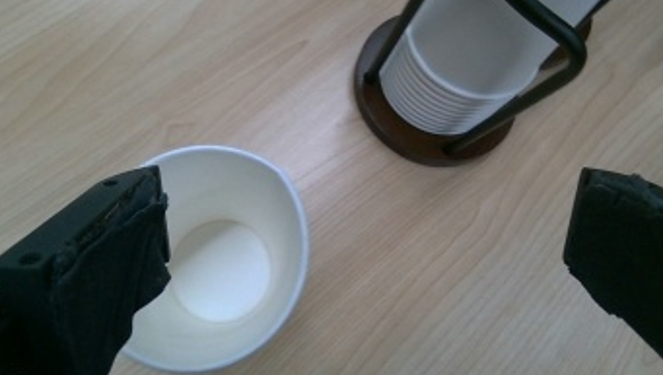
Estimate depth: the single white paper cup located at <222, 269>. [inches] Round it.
9 inches

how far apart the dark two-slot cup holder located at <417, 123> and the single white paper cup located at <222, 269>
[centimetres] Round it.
14 centimetres

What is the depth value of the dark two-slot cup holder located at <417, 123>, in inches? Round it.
10 inches

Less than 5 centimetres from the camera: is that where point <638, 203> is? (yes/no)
no

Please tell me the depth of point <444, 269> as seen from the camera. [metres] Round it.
0.25 metres

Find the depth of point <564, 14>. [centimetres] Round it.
17 centimetres

